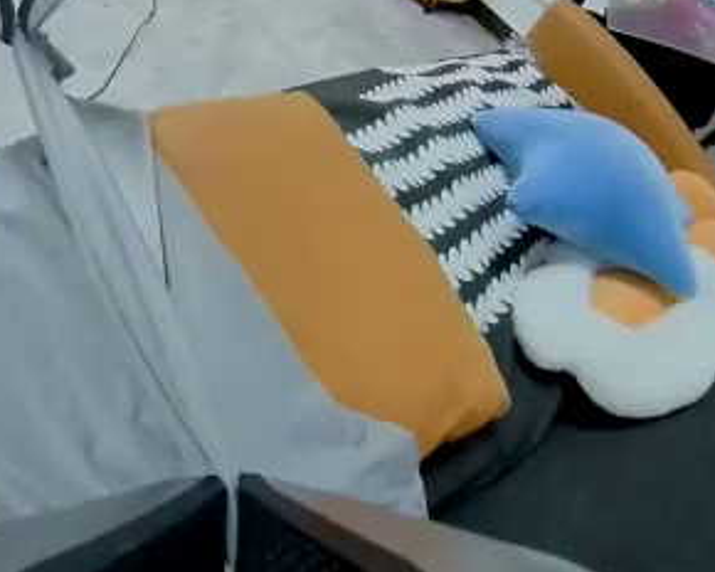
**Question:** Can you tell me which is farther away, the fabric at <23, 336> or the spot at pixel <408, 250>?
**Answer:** It would be the spot at pixel <408, 250>.

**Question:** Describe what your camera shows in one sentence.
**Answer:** A large cloth with grey, orange and black-and-white patterned sections lies spread out beside a blue plush cushion and a white flower-like cushion with an orange centre, with the dark tips of a gripper at the bottom.

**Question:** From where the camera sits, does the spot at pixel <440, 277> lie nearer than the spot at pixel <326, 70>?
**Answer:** yes

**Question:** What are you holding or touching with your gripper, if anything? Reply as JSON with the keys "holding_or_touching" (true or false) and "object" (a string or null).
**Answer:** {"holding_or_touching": true, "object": "grey fabric"}

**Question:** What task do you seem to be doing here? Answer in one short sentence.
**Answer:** I seem to be pulling or spreading a piece of cloth, perhaps to fold it or make a bed.

